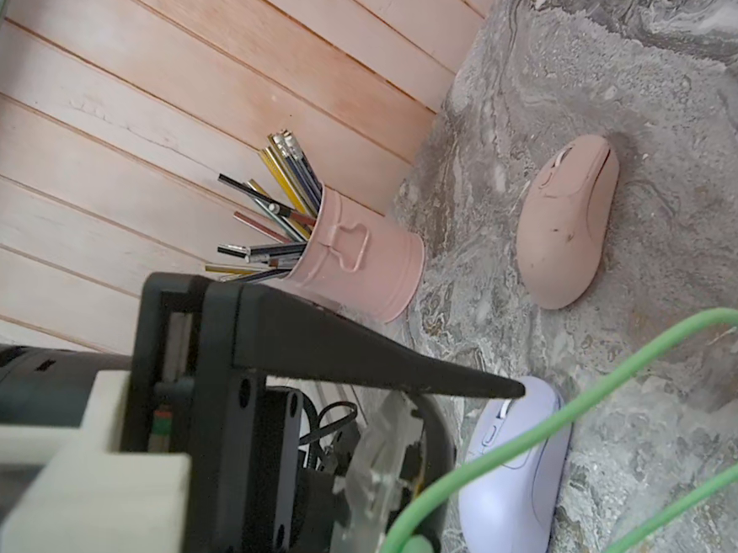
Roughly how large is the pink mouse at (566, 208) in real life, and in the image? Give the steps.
Physical span ≈ 10.8 cm
Edges: (545, 309), (582, 135)
Apparent span = √((582 − 545)² + (309 − 135)²) = 178 px
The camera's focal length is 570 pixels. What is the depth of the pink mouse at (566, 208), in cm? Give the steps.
Distance = focal length × physical span ÷ apparent span = 570 × 10.8 ÷ 178 = 34.6 cm
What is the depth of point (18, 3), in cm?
53.4
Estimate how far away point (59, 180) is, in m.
0.598
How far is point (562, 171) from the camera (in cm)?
36.1
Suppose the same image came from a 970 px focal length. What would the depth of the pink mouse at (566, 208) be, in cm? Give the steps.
Distance = focal length × physical span ÷ apparent span = 970 × 10.8 ÷ 178 = 58.9 cm
